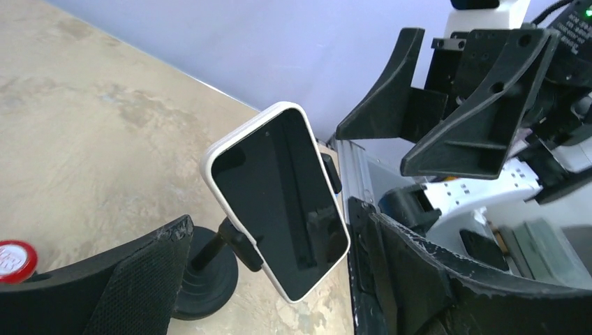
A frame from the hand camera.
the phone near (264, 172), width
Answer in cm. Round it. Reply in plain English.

The width across the phone near (264, 172) works out to 7 cm.

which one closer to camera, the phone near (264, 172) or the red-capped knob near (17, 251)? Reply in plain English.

Measured from the camera, the closer of the phone near (264, 172) and the red-capped knob near (17, 251) is the phone.

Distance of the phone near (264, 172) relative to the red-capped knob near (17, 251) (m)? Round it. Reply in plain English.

Measured point to point, the red-capped knob near (17, 251) and the phone near (264, 172) are 0.21 m apart.

